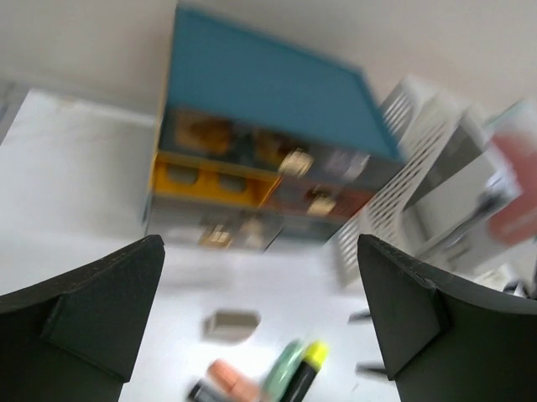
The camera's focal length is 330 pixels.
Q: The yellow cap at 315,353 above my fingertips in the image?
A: Nope
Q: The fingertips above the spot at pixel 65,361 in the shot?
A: Yep
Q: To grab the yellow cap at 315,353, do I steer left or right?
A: right
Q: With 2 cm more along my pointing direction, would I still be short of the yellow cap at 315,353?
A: Yep
